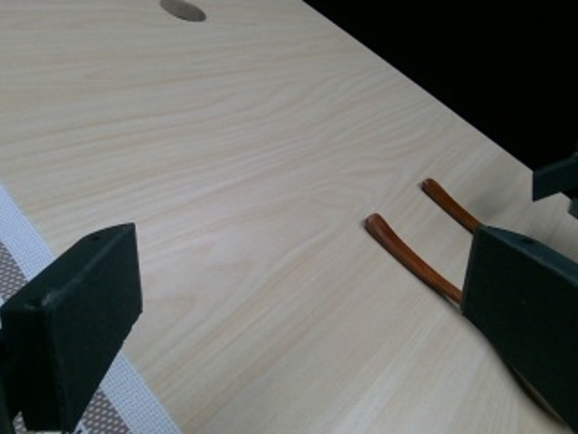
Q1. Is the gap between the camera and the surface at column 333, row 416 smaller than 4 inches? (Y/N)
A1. N

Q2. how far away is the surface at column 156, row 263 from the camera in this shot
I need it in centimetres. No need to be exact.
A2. about 20 centimetres

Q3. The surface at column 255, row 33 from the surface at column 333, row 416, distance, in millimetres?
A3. about 401 millimetres

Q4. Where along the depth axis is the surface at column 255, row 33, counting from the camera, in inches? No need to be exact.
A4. about 17 inches

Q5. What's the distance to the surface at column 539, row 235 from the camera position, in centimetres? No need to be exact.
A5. about 38 centimetres

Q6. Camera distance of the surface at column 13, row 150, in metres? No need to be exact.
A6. about 0.21 metres

